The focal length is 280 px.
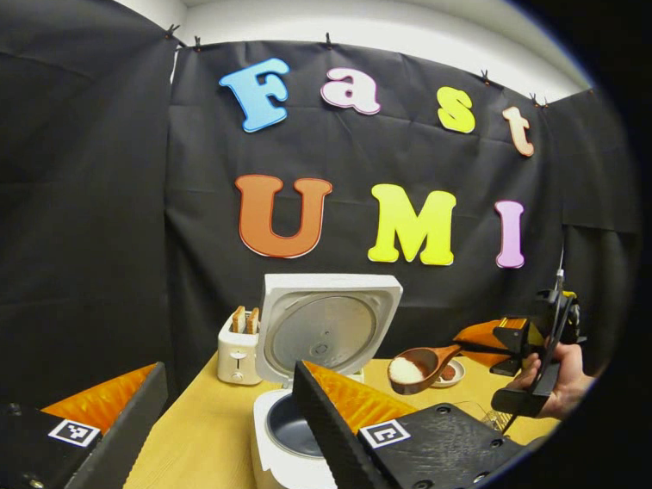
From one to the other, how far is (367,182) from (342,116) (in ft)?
0.920

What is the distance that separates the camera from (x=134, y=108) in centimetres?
58.1

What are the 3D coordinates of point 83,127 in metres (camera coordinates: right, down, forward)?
(-0.570, -0.352, 0.427)

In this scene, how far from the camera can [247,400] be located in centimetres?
52.3

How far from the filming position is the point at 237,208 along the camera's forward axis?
857mm

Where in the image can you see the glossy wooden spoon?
[419, 366]

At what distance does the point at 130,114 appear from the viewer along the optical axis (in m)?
0.569

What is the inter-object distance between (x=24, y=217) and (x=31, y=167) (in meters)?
0.132

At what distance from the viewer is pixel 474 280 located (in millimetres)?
969

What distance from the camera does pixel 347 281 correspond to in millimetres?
401

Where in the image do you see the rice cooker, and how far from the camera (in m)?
(294,450), 0.274 m

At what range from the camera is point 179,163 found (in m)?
0.781

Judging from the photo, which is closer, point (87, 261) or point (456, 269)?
point (87, 261)

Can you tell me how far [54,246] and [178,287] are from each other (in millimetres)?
470

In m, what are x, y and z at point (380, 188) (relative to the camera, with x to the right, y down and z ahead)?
(0.195, -0.215, 0.925)

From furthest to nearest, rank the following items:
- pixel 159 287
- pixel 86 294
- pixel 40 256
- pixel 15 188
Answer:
pixel 159 287 > pixel 86 294 > pixel 40 256 > pixel 15 188

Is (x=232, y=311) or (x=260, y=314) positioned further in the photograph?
(x=232, y=311)

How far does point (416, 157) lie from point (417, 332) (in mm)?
705

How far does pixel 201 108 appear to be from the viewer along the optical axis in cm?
79.6
